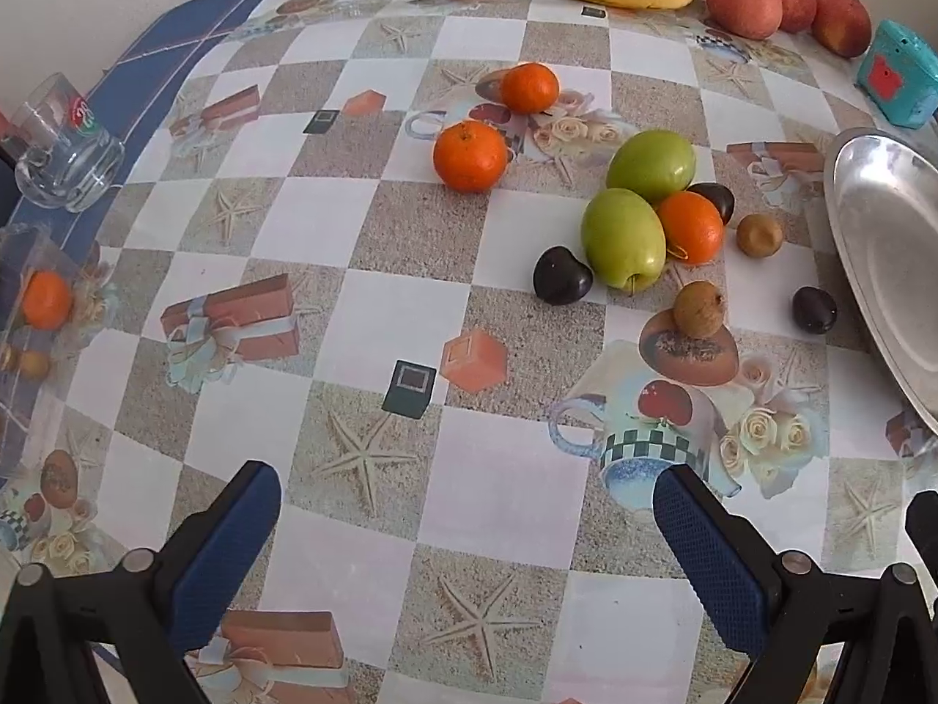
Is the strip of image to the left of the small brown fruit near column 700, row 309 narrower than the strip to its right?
No
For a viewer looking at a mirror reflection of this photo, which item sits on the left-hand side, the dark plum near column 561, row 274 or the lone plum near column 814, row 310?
The lone plum
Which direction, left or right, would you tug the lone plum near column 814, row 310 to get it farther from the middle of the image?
Right
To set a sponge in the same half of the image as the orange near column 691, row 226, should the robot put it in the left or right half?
Right
